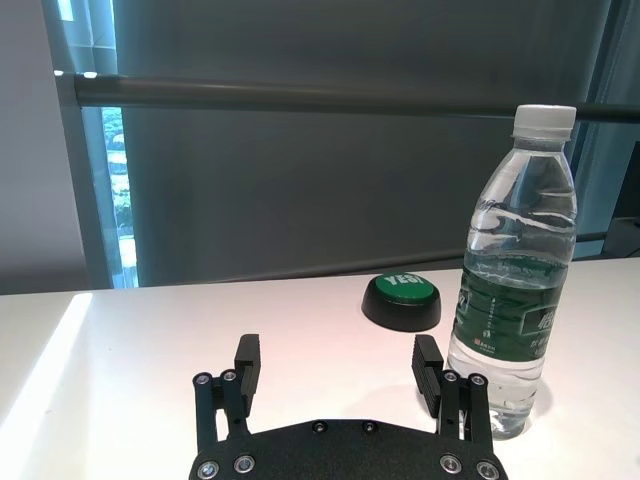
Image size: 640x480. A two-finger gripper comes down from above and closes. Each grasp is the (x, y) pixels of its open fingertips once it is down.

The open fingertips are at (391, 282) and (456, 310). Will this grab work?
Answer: No

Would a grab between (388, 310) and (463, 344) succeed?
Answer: No

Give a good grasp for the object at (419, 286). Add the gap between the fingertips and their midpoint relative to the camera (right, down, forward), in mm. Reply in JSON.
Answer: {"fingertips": [[361, 298], [443, 314]], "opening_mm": 90, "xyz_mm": [94, 74, 433]}

